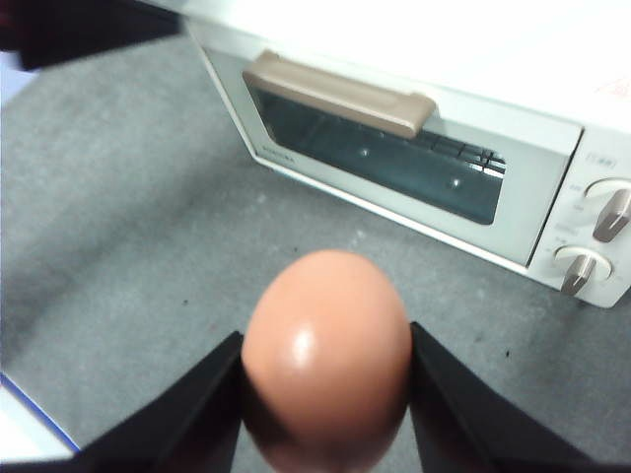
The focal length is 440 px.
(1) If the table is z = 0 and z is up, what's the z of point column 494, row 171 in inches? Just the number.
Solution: 5.4
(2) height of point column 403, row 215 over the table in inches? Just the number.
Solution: 1.4
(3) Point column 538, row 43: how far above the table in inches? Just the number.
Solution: 8.1
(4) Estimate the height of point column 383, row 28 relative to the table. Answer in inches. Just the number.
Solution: 8.1
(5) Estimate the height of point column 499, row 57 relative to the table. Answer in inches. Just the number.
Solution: 8.1
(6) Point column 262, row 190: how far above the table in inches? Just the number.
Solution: 0.0
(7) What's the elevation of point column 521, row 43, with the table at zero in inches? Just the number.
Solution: 8.1
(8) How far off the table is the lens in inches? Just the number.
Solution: 15.1
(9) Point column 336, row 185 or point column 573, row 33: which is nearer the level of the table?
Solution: point column 336, row 185
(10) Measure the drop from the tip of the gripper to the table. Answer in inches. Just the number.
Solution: 10.5
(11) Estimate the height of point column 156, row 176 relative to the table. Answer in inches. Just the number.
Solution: 0.0
